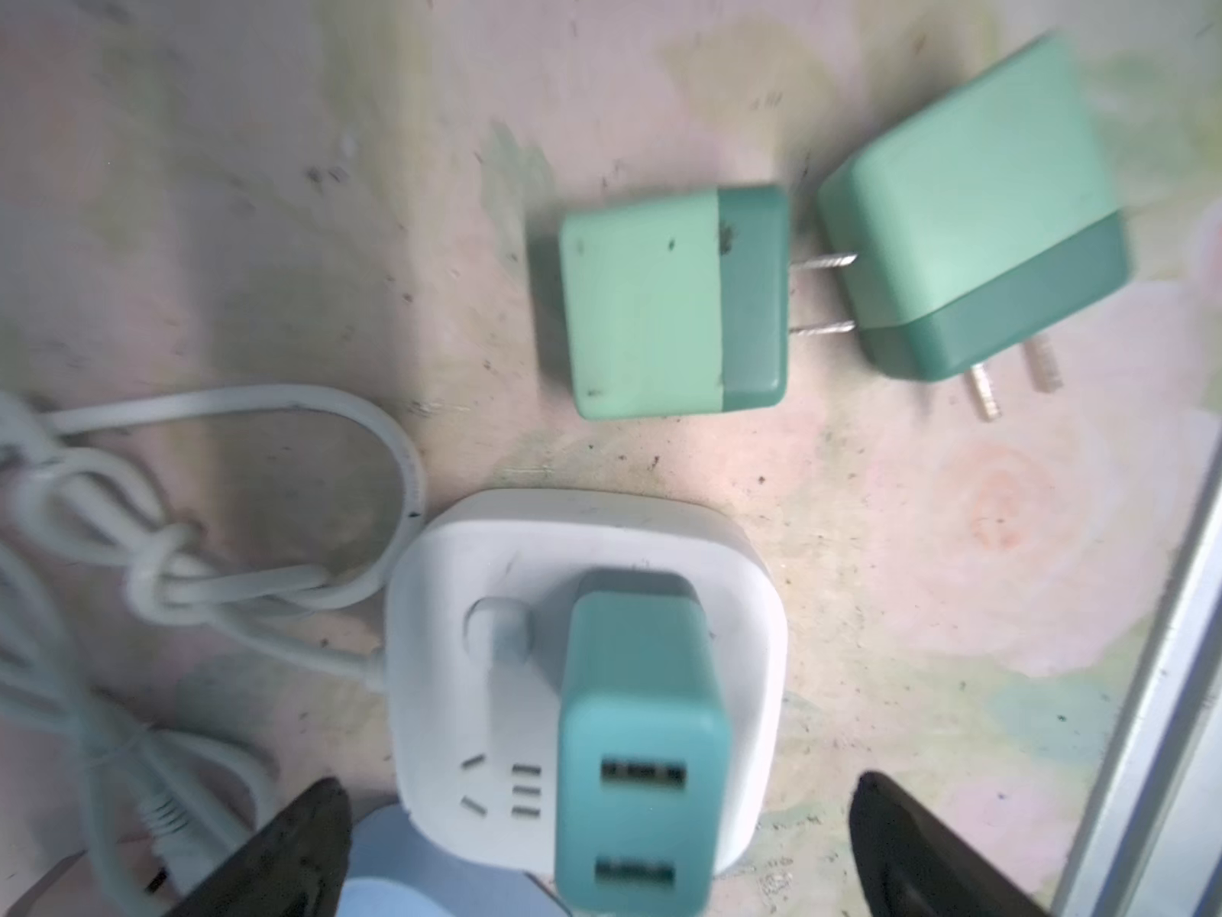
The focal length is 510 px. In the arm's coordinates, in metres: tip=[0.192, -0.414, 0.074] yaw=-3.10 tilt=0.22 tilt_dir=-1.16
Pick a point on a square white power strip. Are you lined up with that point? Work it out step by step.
Square white power strip: at (455, 636)
Going straight down, the gripper lands at: (599, 782)
Offset right in the image ~ -0.036 m
Offset up in the image ~ 0.011 m
Image right, in the arm's axes = (cos(yaw), sin(yaw)) = (cos(-3.10), sin(-3.10)) = (-0.999, -0.042)
Image up, in the arm's axes = (-sin(yaw), cos(yaw)) = (0.042, -0.999)
Move = offset right * image right + offset up * image up = -0.036 * (-0.999, -0.042) + 0.011 * (0.042, -0.999) = (0.036, -0.009) m
Goal = tip + move = (0.192, -0.414) + (0.036, -0.009) = (0.228, -0.423) m
Distance to move = sqrt(0.036**2 + (-0.009)**2) = 0.037 m
Lined up (within 0.02 m)? 0.037 >= 0.02, so no
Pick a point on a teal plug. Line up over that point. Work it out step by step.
Teal plug: at (635, 714)
Going straight down, the gripper lands at: (599, 782)
Offset right in the image ~ 0.006 m
Offset up in the image ~ 0.026 m
Image right, in the arm's axes = (cos(yaw), sin(yaw)) = (cos(-3.10), sin(-3.10)) = (-0.999, -0.042)
Image up, in the arm's axes = (-sin(yaw), cos(yaw)) = (0.042, -0.999)
Move = offset right * image right + offset up * image up = 0.006 * (-0.999, -0.042) + 0.026 * (0.042, -0.999) = (-0.005, -0.026) m
Goal = tip + move = (0.192, -0.414) + (-0.005, -0.026) = (0.187, -0.440) m
Distance to move = sqrt((-0.005)**2 + (-0.026)**2) = 0.026 m
Already lined up (within 0.02 m)? 0.026 >= 0.02, so no
